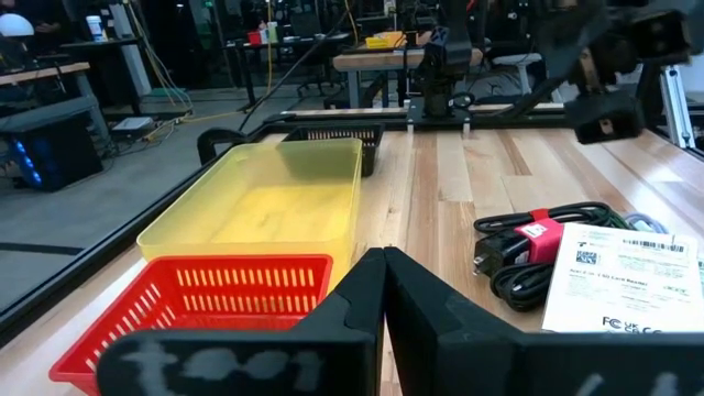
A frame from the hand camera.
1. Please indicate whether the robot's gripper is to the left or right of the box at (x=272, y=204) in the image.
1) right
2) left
1
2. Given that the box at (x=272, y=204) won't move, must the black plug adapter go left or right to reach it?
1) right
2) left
2
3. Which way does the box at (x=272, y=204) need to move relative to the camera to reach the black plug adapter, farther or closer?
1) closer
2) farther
1
